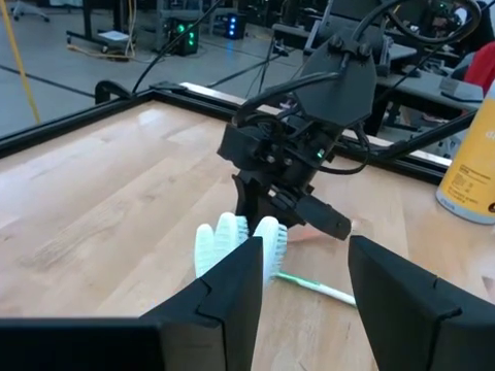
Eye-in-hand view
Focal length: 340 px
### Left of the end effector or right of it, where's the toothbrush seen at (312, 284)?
Right

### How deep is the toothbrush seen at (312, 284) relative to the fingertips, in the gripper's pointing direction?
193 mm

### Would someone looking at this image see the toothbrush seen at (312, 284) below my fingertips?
Yes

